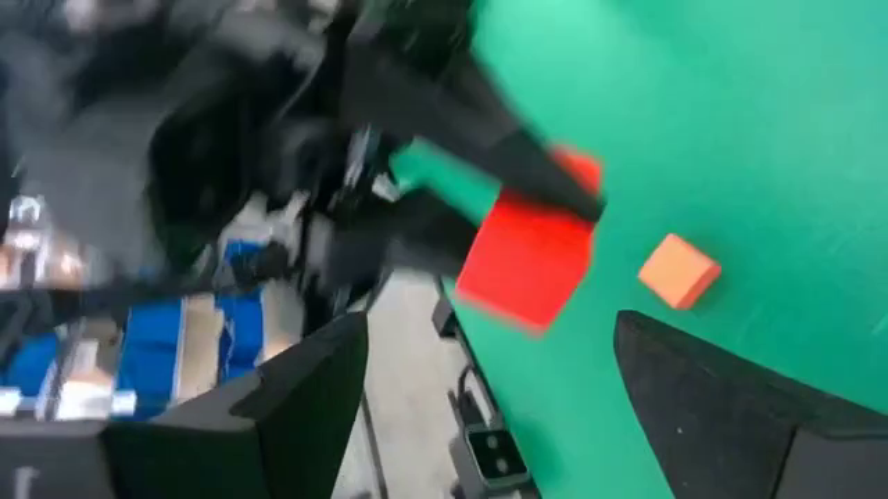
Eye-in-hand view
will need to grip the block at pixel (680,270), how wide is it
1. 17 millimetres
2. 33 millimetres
2. 33 millimetres
